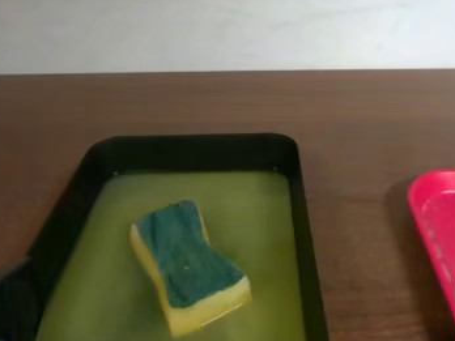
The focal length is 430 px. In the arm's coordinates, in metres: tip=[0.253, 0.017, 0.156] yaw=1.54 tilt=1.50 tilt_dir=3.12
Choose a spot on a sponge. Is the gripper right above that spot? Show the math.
Sponge: at (187, 265)
Spot straight below the gripper: below the picture
Gap right in the picture ≈ -0.046 m
Gap up in the picture ≈ 0.129 m
Picture right, in the arm's axes = (cos(yaw), sin(yaw)) = (cos(1.54), sin(1.54)) = (0.031, 1.000)
Picture up, in the arm's axes = (-sin(yaw), cos(yaw)) = (-1.000, 0.031)
Move = gap right × picture right + gap up × picture up = -0.046 × (0.031, 1.000) + 0.129 × (-1.000, 0.031) = (-0.130, -0.042) m
Goal = tip + move = (0.253, 0.017) + (-0.130, -0.042) = (0.123, -0.025) m
Length of the move = √((-0.130)² + (-0.042)²) = 0.137 m
Lined up (within 0.02 m)? 0.137 ≥ 0.02, so no
